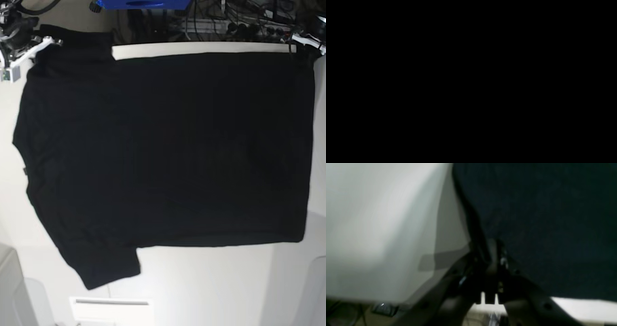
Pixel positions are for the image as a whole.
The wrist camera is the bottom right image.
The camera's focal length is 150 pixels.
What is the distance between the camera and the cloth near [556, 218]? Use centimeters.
about 15.0 centimeters
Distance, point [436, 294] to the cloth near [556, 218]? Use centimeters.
about 14.0 centimeters
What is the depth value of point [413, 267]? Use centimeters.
about 13.8 centimeters
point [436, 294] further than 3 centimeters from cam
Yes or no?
yes
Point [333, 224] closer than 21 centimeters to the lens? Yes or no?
yes
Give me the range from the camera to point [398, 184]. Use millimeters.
about 144 millimeters
